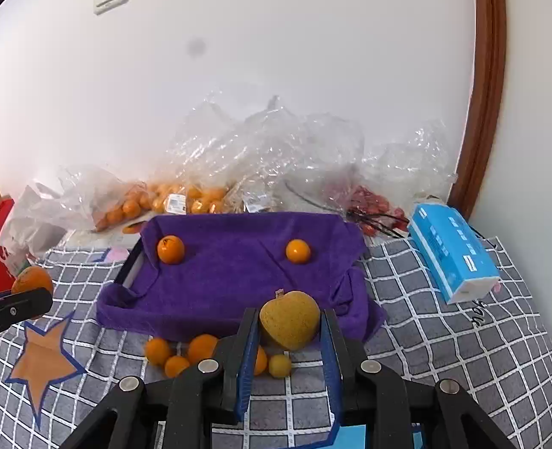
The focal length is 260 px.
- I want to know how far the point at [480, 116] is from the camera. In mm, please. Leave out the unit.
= 417
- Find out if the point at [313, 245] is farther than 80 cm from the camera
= no
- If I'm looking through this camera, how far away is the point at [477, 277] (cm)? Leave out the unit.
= 25.6
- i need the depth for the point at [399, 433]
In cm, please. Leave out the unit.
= 4.1
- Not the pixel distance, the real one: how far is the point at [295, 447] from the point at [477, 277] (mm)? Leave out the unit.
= 290
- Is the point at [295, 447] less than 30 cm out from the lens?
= yes
